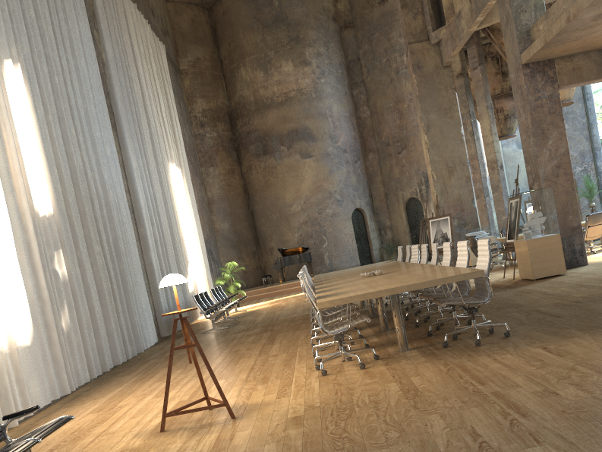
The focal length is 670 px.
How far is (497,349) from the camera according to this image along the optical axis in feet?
20.0

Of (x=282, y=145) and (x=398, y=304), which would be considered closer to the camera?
(x=398, y=304)

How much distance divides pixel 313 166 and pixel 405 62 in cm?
530

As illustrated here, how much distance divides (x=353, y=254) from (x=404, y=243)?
2384 millimetres

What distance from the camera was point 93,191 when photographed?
11405mm

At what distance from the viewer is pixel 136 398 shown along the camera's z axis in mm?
7460

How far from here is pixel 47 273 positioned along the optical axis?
855 cm

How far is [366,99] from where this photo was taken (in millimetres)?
28005

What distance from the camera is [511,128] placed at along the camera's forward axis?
21.6m

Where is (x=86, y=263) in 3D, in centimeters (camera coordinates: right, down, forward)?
(-325, 59, 1025)

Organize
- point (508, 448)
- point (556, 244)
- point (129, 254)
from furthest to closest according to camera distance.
point (129, 254)
point (556, 244)
point (508, 448)

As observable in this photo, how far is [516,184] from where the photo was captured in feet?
41.9

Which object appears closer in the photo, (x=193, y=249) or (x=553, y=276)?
(x=553, y=276)

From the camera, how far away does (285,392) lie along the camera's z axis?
6.11 metres

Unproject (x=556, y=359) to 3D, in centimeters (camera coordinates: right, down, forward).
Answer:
(206, 107, 523)

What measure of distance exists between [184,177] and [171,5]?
916 cm

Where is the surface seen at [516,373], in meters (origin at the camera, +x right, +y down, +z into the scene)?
(1.68, 1.14, 5.05)

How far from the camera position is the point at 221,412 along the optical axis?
5.80 meters

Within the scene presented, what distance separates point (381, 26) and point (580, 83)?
601 inches

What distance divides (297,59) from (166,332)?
1486 cm

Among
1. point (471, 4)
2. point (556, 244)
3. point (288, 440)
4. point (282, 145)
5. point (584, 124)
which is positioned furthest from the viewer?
point (282, 145)

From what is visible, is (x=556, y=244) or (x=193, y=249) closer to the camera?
(x=556, y=244)

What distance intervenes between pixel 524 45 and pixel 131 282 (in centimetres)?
842
